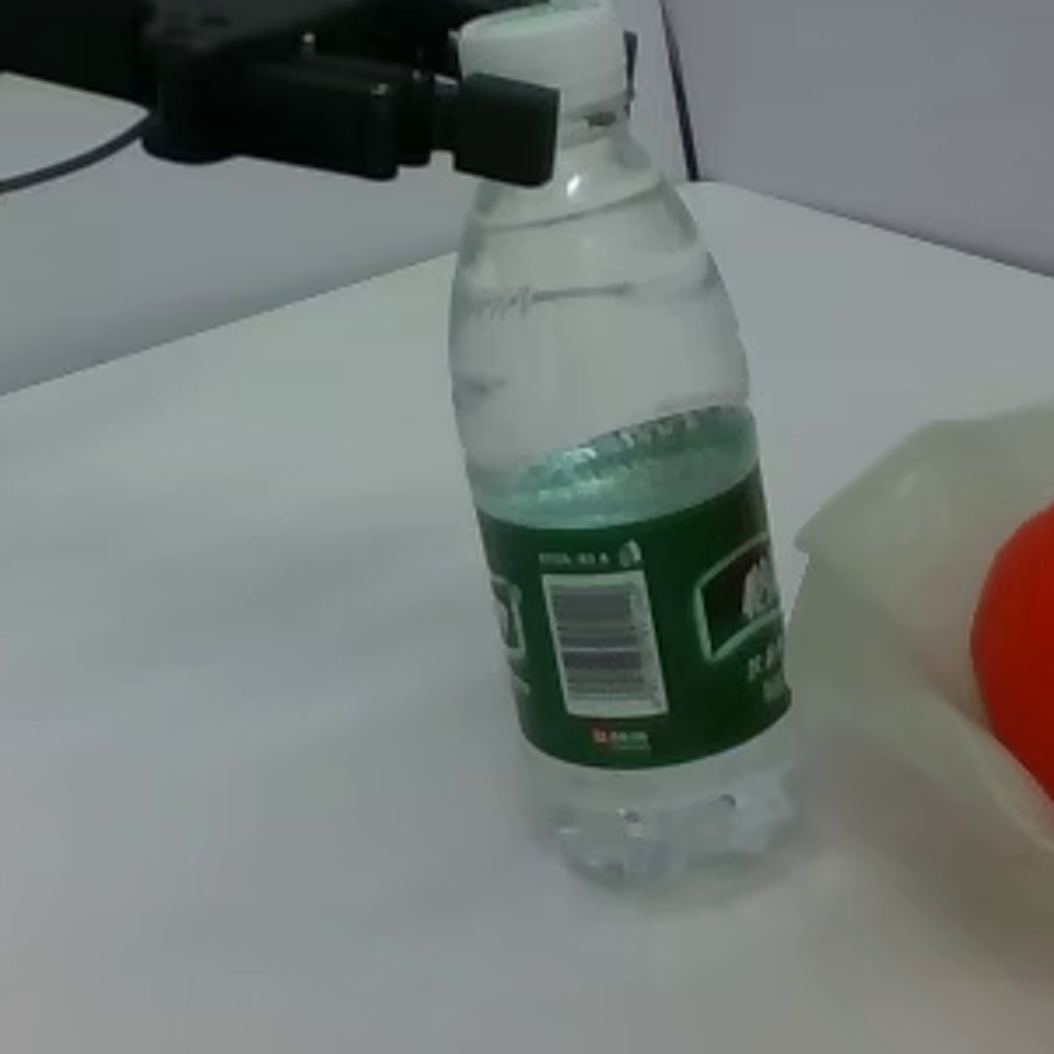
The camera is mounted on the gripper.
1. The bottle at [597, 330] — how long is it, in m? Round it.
Measured end to end, the bottle at [597, 330] is approximately 0.18 m.
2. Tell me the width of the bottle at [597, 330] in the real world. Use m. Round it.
Measured across, the bottle at [597, 330] comes to 0.06 m.
